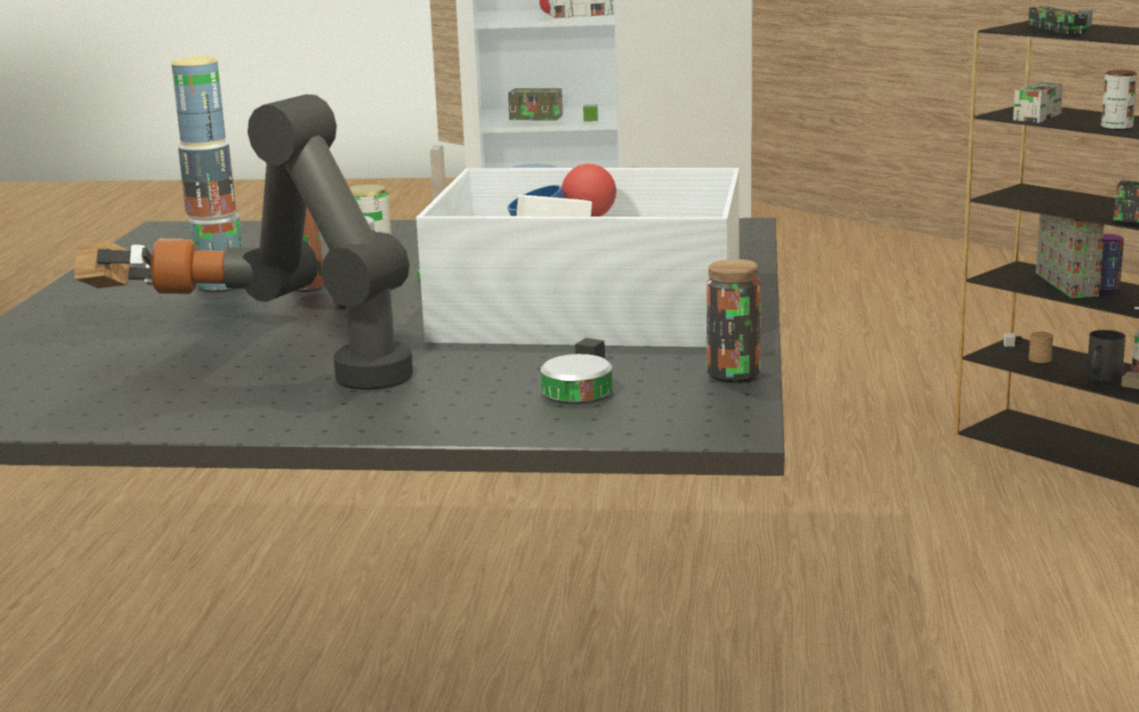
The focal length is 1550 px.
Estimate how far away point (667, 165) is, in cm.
371.2
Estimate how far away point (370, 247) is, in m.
1.864
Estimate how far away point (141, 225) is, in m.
2.744
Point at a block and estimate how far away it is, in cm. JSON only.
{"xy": [97, 271], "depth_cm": 209.4}
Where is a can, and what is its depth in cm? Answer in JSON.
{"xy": [577, 378], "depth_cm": 181.0}
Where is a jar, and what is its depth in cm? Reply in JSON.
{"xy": [733, 320], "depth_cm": 184.1}
